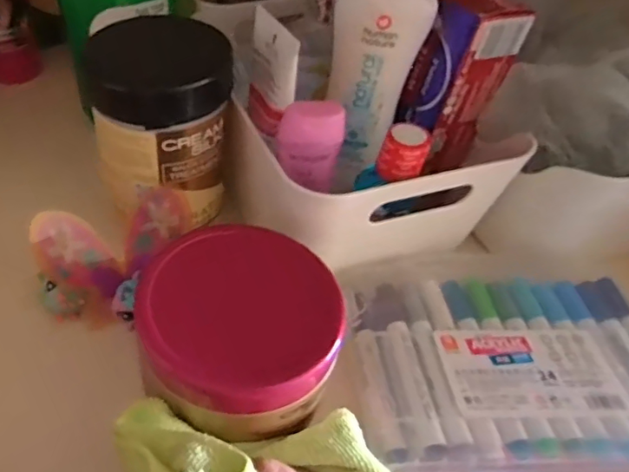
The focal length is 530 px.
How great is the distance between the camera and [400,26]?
0.341 meters

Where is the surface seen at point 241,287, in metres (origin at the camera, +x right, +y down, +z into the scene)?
(-0.040, 0.028, 0.282)

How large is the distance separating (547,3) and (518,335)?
241 millimetres

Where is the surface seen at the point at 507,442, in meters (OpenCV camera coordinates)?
(0.098, 0.109, 0.304)

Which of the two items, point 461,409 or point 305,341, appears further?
point 461,409

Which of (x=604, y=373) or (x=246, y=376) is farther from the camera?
(x=604, y=373)

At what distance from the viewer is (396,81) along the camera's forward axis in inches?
14.46

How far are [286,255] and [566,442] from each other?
175 millimetres

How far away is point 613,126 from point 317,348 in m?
0.225

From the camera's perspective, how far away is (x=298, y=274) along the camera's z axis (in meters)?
0.291

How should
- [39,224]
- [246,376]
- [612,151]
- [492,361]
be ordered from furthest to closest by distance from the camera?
[612,151] → [492,361] → [39,224] → [246,376]

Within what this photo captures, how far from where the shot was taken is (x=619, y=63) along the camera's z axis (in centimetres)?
35.6

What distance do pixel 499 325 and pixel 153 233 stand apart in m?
0.222

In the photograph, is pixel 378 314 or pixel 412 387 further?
pixel 378 314

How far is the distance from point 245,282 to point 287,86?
126 mm

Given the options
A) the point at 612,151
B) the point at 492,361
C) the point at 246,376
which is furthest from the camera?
the point at 612,151

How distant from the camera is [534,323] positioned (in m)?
0.361

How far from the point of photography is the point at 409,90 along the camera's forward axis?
1.276 ft

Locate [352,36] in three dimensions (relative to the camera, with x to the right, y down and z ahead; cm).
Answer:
(2.0, -12.3, 34.8)

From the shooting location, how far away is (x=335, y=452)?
10.22 inches

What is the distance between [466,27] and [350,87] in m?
0.072

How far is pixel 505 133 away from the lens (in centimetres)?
39.3

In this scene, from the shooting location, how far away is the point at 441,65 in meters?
0.362
